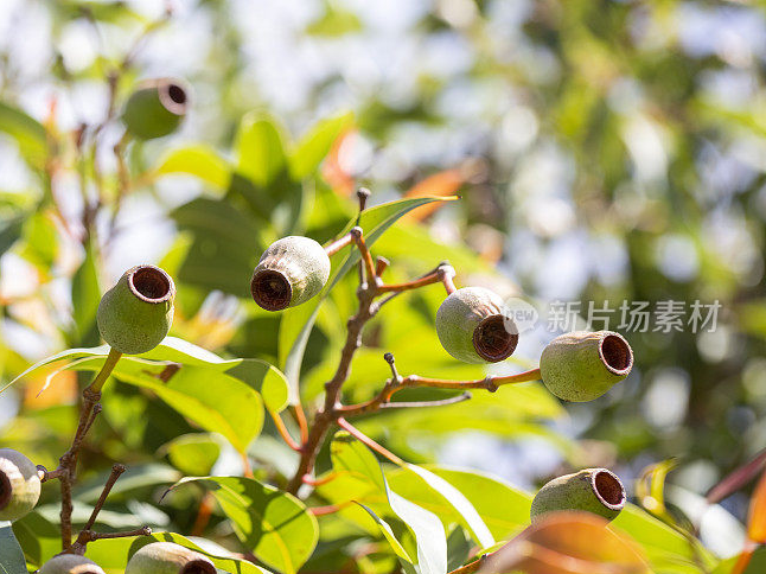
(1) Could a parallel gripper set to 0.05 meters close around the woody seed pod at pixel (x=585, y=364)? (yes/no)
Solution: yes
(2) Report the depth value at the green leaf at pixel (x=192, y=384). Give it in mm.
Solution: approximately 494 millimeters
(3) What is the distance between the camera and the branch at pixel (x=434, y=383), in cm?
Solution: approximately 43.9 centimeters
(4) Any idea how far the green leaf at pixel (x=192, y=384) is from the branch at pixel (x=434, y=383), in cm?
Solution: approximately 9.8 centimeters
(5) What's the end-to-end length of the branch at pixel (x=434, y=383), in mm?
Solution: approximately 67 millimeters
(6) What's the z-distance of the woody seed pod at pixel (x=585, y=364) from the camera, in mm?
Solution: approximately 401 millimeters
